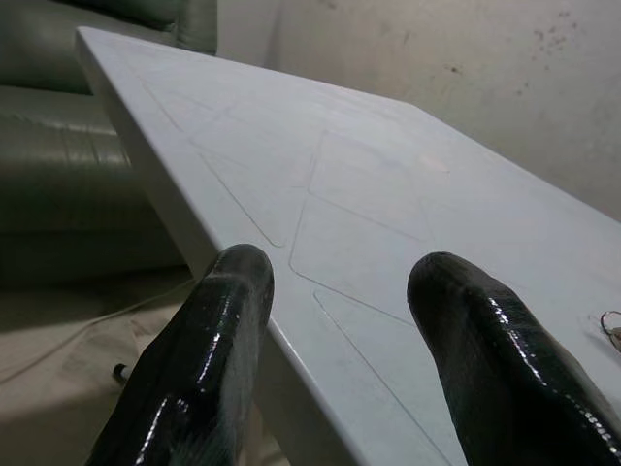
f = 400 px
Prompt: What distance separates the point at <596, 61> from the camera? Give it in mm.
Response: 873

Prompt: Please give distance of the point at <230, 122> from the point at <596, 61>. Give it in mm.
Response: 895

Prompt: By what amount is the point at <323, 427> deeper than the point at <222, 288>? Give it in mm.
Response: 76

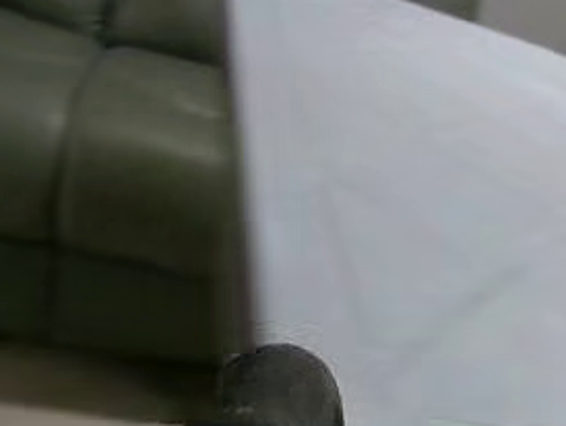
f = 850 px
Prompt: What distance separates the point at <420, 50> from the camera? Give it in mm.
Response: 697

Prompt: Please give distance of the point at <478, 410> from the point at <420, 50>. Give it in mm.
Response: 498

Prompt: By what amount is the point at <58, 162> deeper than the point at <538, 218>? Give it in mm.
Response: 670

